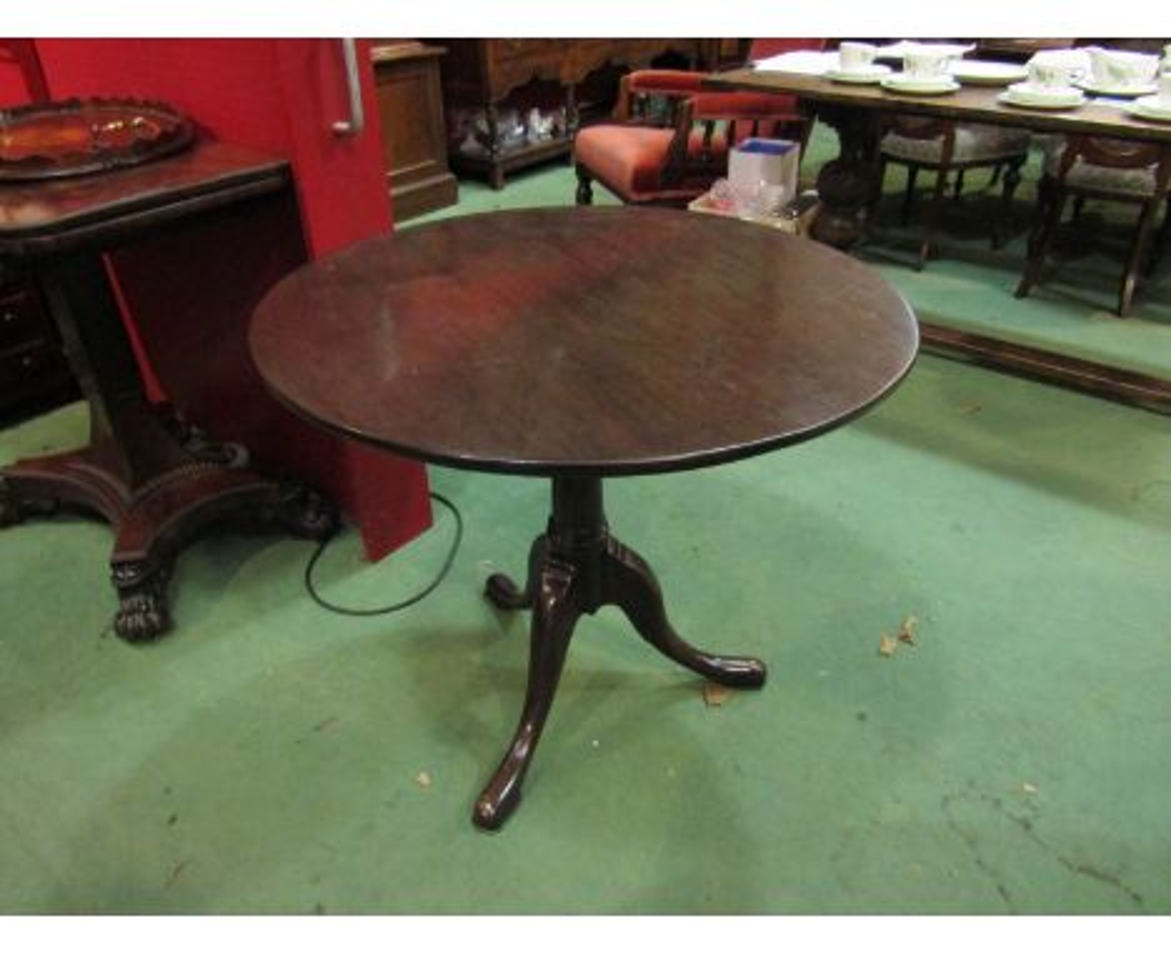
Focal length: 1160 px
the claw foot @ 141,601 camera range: 6.2 feet.
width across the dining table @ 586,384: 2.5 feet.
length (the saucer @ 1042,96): 0.5 feet.
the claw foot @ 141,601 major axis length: 0.4 feet.
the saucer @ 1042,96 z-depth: 7.1 feet.
